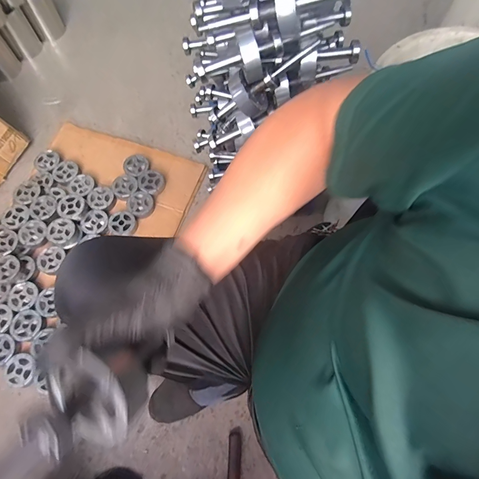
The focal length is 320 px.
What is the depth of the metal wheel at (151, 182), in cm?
99.8
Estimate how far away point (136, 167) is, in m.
1.012
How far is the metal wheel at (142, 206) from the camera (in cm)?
97.1
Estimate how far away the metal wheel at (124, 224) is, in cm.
94.1
